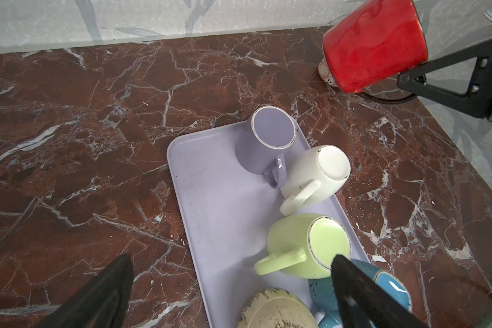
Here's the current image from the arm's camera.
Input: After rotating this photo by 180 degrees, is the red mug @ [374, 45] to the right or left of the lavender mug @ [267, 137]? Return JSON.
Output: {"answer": "left"}
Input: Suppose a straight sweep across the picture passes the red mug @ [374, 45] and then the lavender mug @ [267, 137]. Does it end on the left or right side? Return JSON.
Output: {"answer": "left"}
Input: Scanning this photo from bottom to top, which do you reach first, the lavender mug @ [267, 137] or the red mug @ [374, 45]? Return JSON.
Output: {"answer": "the lavender mug"}
